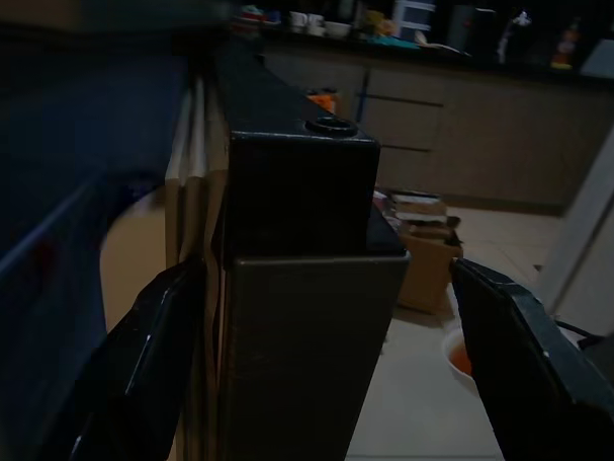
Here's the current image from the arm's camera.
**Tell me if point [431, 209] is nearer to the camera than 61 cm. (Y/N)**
N

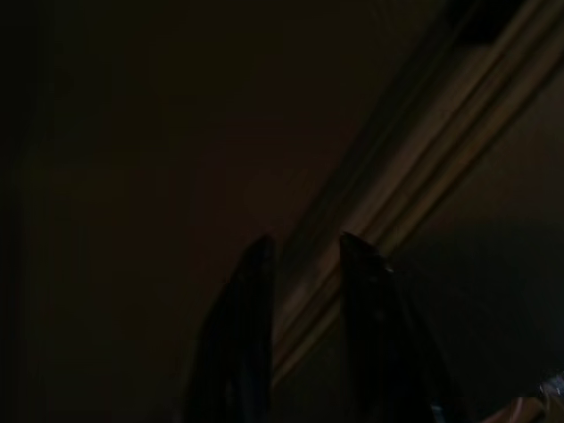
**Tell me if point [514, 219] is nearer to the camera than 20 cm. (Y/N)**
Y

